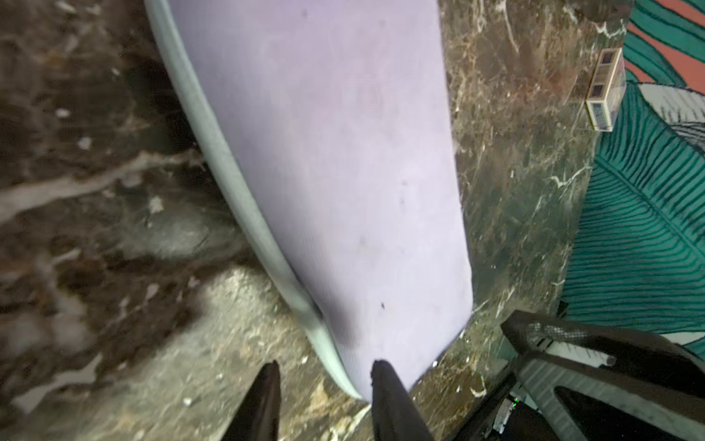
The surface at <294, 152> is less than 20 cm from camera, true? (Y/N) Y
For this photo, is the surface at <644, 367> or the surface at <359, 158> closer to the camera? That's the surface at <359, 158>.
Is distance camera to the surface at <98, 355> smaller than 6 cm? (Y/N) N
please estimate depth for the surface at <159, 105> The camera is 8.0 cm from the surface at <159, 105>.
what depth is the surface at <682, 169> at 50.8 cm.
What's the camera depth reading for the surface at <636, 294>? Approximately 56.1 cm.
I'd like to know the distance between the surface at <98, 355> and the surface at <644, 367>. About 24.4 cm apart.
